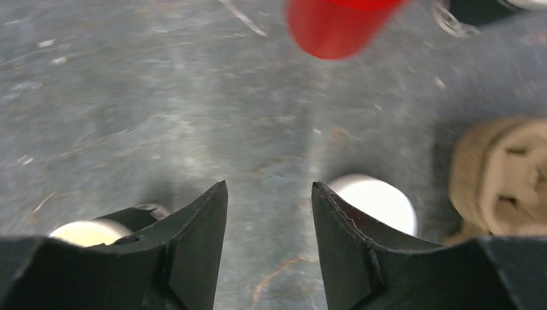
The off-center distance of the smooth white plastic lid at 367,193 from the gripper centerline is 9.4 cm right.
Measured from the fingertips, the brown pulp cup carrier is 20.6 cm away.
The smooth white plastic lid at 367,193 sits 27.0 cm from the camera.
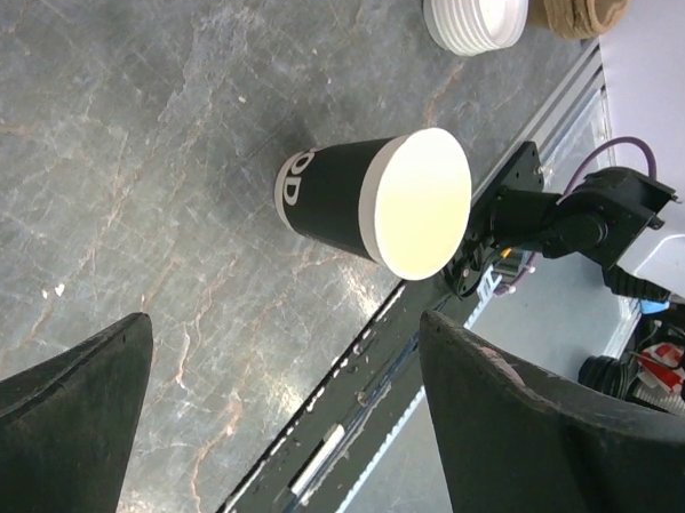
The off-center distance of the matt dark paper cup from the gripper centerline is 4.6 cm right.
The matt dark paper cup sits 26.5 cm from the camera.
